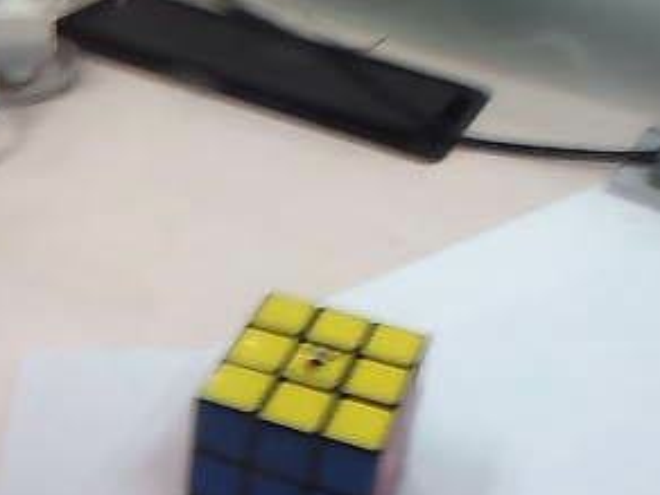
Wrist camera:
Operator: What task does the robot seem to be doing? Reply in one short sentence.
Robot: It seems to be approaching a puzzle cube on a table, perhaps to pick it up.
Operator: Is it more than 1000 mm from the camera to point (561, 202)? Yes or no?
Robot: No
Operator: which is deeper the yellow-topped puzzle cube at (306, 426) or point (82, 127)
Robot: Point (82, 127)
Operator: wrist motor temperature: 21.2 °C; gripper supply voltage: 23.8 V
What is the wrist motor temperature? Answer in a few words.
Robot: 21.2 °C
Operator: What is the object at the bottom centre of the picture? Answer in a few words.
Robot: A Rubik's-style puzzle cube
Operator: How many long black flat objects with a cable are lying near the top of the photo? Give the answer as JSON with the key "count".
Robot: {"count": 1}
